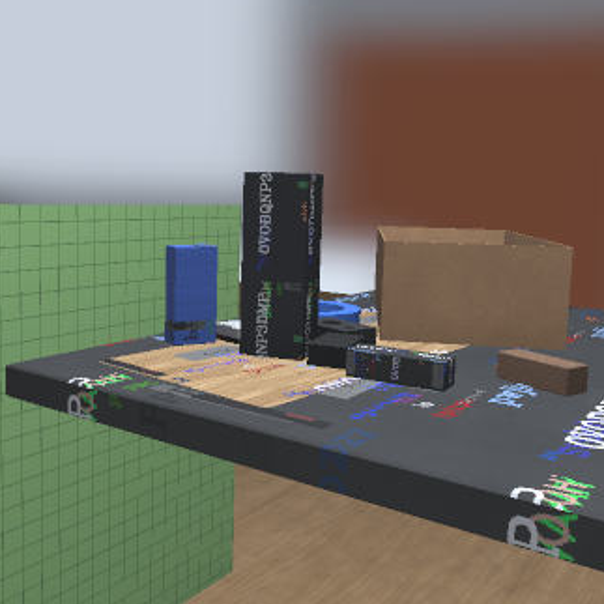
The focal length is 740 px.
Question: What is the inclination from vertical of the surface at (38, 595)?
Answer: 0°.

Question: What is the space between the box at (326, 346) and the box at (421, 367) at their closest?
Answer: 0.8 centimeters.

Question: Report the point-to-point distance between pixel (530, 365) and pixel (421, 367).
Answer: 9.8 centimeters.

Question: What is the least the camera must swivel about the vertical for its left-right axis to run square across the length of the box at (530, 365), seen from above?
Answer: 36°.

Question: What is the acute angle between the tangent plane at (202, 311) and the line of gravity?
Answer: 0°.

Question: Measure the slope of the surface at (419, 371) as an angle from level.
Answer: 90°.

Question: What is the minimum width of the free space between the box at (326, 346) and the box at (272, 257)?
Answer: 0.9 centimeters.

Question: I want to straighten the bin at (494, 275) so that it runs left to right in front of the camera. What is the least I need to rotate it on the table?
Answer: 85°.

